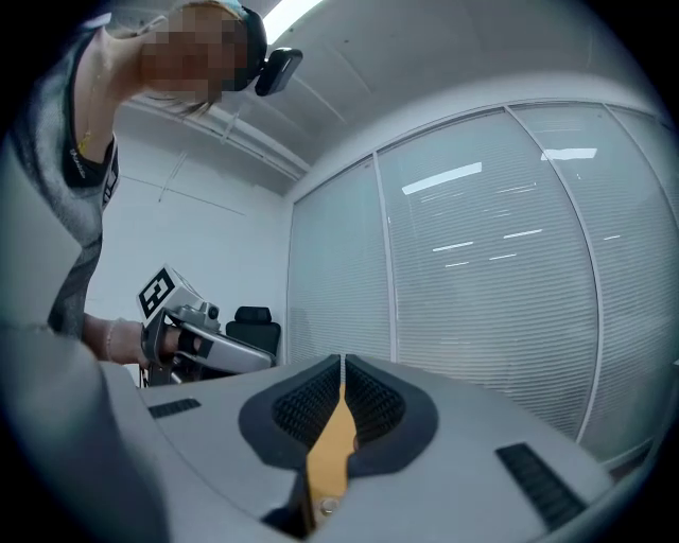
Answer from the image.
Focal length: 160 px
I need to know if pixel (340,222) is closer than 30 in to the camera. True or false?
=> False.
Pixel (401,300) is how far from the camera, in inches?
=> Maybe 33.8 in.
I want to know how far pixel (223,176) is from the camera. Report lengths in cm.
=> 141.3 cm from the camera.
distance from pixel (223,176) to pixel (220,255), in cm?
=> The distance is about 94.7 cm.
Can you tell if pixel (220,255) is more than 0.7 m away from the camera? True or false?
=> True.
